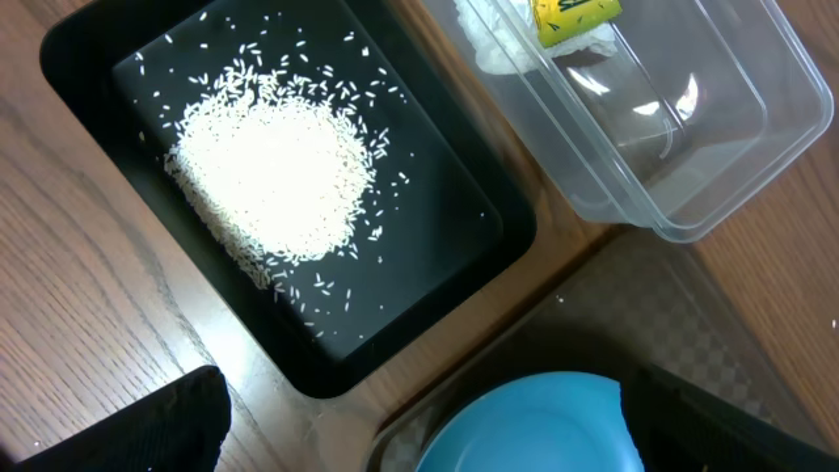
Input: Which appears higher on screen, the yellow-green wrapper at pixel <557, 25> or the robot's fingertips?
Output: the yellow-green wrapper at pixel <557, 25>
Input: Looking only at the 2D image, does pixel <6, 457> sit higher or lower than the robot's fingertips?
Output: lower
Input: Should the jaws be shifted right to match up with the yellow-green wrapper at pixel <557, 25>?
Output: yes
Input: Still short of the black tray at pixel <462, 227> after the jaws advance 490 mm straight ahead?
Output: no
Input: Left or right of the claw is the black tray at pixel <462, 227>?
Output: right
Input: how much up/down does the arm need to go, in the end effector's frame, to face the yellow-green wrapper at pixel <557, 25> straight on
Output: 74 mm up
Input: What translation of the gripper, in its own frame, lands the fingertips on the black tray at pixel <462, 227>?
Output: 28 mm right; 58 mm down; 210 mm forward
